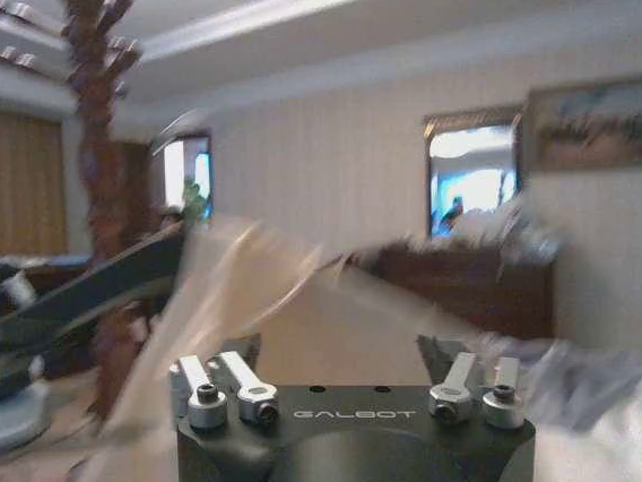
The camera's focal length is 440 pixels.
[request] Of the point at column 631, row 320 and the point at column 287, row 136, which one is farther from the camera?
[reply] point at column 287, row 136
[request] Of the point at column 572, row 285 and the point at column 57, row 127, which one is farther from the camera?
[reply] point at column 57, row 127
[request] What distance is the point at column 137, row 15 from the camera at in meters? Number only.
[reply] 3.23
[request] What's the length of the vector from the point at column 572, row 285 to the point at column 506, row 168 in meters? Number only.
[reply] 0.98
